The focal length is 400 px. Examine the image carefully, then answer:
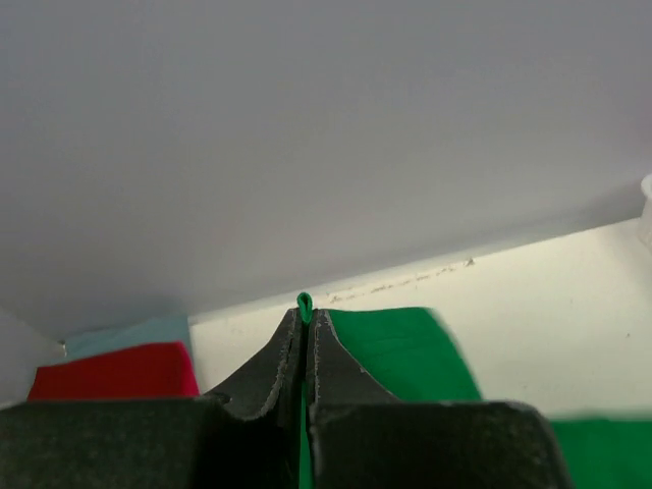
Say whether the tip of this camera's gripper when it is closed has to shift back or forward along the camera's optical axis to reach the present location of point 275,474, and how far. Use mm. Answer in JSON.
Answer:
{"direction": "back", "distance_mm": 89}

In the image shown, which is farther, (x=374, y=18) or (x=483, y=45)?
(x=483, y=45)

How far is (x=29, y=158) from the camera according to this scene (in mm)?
384

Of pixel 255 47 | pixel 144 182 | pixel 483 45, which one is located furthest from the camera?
pixel 144 182

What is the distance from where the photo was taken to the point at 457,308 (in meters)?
0.612

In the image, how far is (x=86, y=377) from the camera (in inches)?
19.45

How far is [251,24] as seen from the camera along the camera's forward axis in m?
0.338

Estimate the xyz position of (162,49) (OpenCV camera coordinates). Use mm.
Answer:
(-146, -170, 337)

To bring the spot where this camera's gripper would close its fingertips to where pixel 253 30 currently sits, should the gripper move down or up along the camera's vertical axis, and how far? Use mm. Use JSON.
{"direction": "up", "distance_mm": 213}

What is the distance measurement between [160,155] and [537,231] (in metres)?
0.605

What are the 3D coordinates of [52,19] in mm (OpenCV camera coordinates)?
(-218, -177, 305)

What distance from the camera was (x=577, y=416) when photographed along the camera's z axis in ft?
1.664

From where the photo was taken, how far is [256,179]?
46.8cm

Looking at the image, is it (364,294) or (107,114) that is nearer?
(107,114)

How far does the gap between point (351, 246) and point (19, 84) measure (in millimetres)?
426

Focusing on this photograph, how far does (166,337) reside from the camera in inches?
23.22

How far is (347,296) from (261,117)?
0.330 metres

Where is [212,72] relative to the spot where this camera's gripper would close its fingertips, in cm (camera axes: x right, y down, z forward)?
(-10.2, -18.5, 21.4)

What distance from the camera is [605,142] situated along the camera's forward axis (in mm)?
555

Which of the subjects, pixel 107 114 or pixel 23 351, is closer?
pixel 107 114

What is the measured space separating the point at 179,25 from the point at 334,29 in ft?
0.436

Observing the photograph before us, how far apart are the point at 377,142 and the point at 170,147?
0.228 meters

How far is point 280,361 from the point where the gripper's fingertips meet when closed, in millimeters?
55

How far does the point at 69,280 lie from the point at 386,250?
455 mm

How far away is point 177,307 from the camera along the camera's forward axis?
0.631 metres

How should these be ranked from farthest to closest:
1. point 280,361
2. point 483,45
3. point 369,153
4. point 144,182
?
point 369,153 → point 144,182 → point 483,45 → point 280,361

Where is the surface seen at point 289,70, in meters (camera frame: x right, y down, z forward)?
(-0.041, -0.168, 0.376)
